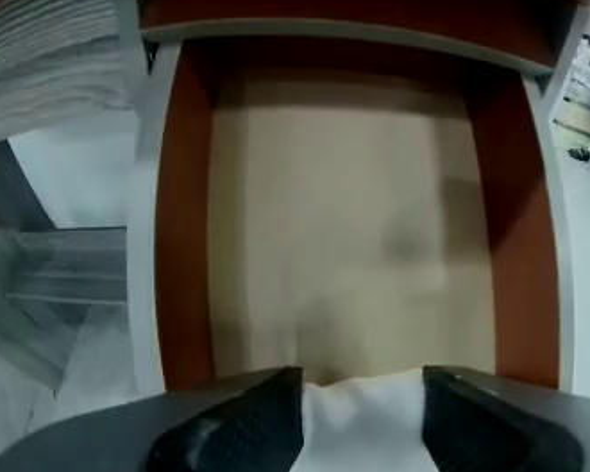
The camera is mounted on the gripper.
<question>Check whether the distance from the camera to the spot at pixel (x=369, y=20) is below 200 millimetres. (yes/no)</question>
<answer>yes</answer>
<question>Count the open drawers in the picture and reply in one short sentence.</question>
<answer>There is one open drawer.</answer>
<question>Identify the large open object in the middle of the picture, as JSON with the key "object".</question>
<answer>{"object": "drawer"}</answer>
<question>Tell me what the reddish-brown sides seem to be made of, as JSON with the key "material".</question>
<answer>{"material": "wood"}</answer>
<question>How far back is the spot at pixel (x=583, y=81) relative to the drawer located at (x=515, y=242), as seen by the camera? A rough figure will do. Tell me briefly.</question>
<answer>Roughly 1090 millimetres.</answer>
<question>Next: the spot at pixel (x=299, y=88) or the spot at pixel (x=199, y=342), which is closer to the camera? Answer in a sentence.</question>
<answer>The spot at pixel (x=199, y=342) is closest.</answer>
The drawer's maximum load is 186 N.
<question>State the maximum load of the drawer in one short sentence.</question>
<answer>The drawer's maximum load is 186 N.</answer>
